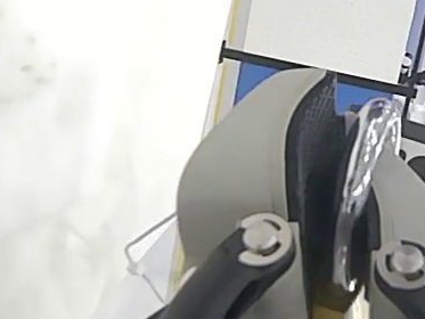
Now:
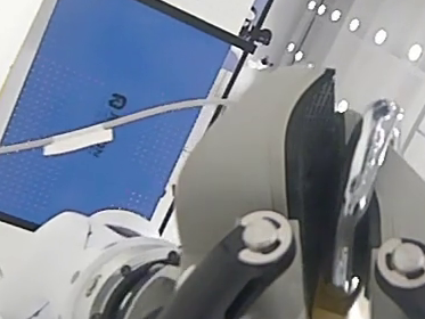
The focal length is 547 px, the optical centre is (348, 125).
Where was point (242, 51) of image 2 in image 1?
[405, 98]
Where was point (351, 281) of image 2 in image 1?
moved
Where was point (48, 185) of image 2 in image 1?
hidden
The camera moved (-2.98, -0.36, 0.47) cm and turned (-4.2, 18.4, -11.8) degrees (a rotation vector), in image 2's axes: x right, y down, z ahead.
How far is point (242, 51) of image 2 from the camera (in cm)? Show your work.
Same point in image 1: (405, 98)
Lens distortion: small
Without the rotation = (405, 98) rotated by (4.2, -18.4, 11.8) degrees = (237, 51)
Disparity in x = 237 - 242 = -5 px, too small to triangulate
Estimated depth ~ 323.1 cm
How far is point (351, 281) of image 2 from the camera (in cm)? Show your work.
Same point in image 1: it moved, so can't triangulate
Estimated depth ~ 12.2 cm
